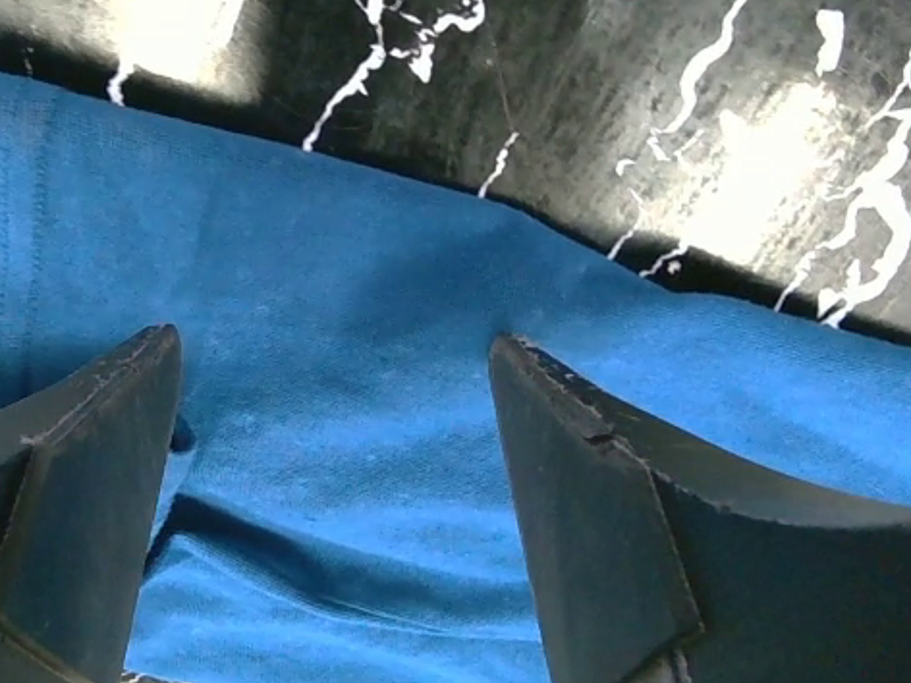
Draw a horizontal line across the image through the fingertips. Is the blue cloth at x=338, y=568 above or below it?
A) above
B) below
B

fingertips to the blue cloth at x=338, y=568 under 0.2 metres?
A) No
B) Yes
B

